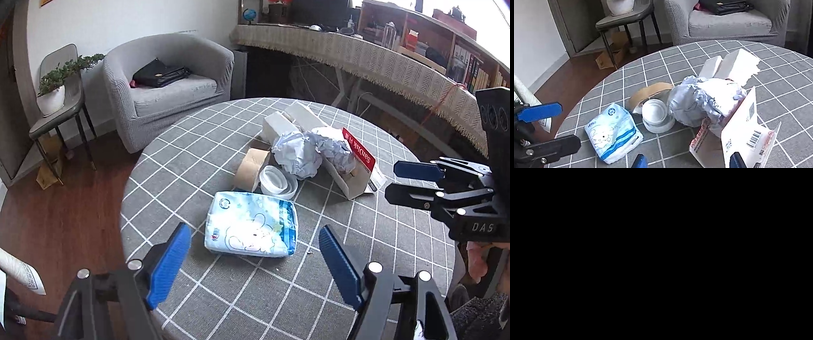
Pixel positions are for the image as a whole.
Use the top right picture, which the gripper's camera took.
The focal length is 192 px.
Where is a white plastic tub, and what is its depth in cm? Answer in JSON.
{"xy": [657, 116], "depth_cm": 23.1}
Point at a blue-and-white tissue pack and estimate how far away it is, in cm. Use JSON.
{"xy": [614, 135], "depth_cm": 20.9}
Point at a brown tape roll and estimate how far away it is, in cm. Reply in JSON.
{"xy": [650, 90], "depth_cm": 24.1}
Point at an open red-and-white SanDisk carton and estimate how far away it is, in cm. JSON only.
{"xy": [739, 133], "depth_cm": 17.0}
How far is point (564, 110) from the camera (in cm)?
121.8
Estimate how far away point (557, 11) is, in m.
1.702
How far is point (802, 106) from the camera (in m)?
0.220
